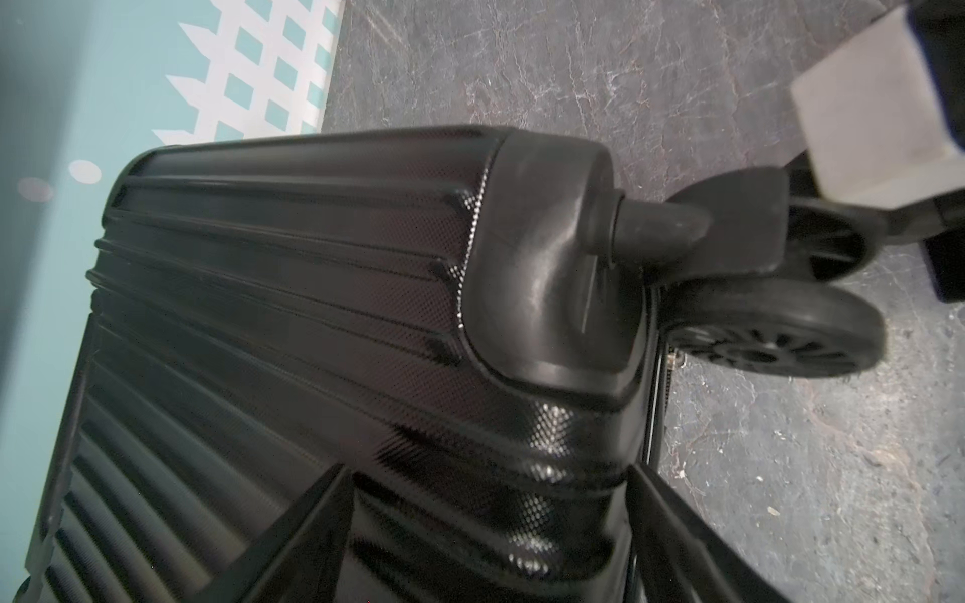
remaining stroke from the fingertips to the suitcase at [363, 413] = 1.8 cm.
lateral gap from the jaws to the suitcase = Left by 3.9 cm.
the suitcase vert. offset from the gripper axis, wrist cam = Up by 0.7 cm.
